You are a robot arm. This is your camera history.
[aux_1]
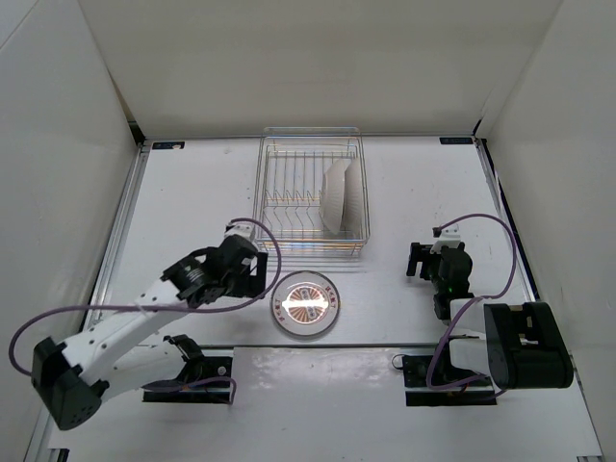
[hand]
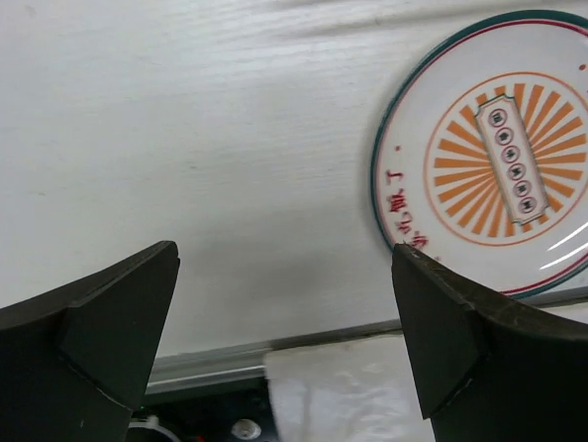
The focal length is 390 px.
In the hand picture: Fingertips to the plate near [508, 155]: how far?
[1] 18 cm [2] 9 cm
1
